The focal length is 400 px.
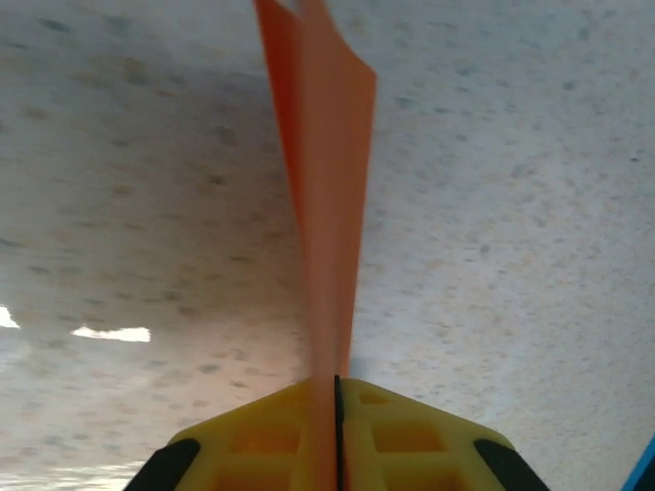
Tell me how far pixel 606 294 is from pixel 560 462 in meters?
0.148

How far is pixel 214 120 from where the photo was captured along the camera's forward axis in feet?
0.304

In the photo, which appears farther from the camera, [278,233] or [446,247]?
[446,247]

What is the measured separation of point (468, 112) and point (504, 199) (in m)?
0.042

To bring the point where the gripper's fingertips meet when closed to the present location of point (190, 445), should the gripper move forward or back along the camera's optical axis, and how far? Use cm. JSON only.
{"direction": "back", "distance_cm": 3.2}

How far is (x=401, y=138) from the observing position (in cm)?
12.0

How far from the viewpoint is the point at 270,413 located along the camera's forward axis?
2.83 inches

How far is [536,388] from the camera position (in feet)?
0.749

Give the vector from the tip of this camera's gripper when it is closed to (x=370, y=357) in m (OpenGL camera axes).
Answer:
(0.014, -0.005, -0.055)

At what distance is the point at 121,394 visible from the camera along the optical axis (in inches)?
4.14

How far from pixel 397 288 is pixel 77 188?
101 millimetres

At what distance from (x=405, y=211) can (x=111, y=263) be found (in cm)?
8.7

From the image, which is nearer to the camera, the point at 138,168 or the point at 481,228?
the point at 138,168

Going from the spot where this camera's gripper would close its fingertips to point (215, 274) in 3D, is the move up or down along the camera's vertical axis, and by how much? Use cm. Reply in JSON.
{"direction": "up", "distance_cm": 2.8}

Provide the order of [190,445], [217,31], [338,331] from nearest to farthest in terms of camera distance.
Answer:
[190,445] → [217,31] → [338,331]

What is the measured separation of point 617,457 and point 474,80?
408 millimetres

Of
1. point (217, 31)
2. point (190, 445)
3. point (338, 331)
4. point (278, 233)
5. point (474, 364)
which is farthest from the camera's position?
point (474, 364)

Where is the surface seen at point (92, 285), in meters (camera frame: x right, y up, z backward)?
(-0.055, -0.008, -0.092)

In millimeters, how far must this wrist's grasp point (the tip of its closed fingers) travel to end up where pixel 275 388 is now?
44

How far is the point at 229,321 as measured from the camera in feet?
0.372

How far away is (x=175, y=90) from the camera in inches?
3.40

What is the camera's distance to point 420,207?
0.439 ft

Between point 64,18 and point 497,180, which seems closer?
point 64,18

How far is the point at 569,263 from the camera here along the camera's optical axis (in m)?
0.197

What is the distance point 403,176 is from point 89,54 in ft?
0.284

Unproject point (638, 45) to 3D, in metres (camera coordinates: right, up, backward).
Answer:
(0.126, 0.083, -0.161)

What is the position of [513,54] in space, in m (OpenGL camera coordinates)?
(0.060, 0.064, -0.130)
